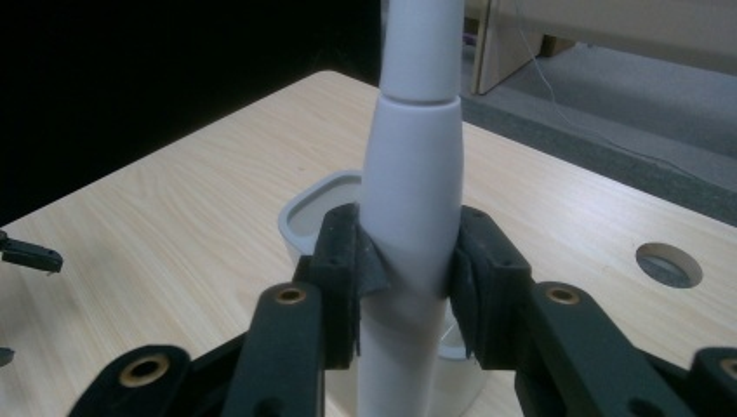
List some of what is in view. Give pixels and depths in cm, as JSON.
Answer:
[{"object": "white toothbrush", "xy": [411, 226], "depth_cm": 8.4}, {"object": "holder", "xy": [305, 209], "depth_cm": 25.7}]

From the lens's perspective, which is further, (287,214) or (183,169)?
(183,169)

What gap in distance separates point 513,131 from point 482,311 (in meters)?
1.667

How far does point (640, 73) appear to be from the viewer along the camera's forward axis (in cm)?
185.0

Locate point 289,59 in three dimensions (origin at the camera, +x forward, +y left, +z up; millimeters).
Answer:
(1163, 242, 458)

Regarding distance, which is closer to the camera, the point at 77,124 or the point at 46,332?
the point at 46,332

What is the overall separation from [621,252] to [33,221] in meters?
0.617

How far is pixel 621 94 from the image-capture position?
1730 mm

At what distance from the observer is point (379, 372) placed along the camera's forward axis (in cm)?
10.8

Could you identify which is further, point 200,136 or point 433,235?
point 200,136

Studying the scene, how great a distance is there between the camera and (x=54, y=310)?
0.341 m

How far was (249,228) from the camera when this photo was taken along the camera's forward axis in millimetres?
395

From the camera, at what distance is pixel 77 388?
0.289 metres

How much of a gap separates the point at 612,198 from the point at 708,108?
5.801ft

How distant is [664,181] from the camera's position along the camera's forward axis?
132.8 centimetres

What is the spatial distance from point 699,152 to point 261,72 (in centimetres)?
160.5

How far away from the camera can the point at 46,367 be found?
30.3cm

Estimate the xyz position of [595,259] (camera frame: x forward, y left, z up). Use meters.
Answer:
(0.337, -0.204, -0.046)
